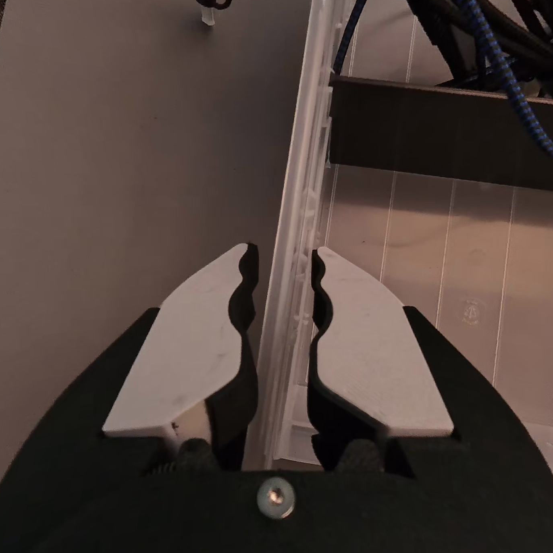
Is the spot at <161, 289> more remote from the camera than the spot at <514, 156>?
Yes.
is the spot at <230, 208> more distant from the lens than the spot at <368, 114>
Yes.
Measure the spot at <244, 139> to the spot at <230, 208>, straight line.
4.4 centimetres or so.
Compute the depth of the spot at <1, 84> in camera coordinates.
Approximately 21.3 centimetres.
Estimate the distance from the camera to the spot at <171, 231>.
About 20.0 centimetres from the camera.
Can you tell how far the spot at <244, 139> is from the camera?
It's roughly 20.0 centimetres from the lens.
